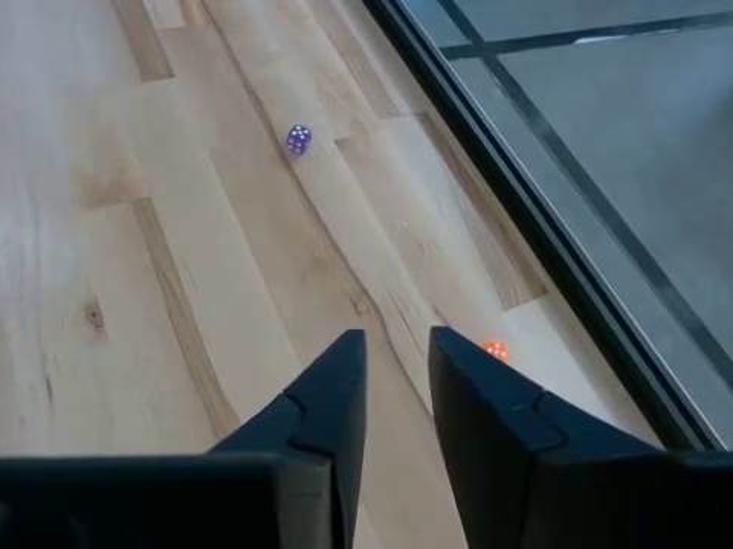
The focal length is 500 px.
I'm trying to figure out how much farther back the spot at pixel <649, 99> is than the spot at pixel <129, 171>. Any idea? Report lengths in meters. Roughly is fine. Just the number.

1.78

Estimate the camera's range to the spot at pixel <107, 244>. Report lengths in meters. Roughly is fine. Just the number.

0.28

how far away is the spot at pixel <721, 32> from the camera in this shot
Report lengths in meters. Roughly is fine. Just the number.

2.52

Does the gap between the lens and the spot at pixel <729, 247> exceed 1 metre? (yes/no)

Yes.

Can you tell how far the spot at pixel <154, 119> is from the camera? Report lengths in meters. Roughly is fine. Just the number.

0.33

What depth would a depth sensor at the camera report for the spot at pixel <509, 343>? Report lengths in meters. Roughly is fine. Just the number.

0.31

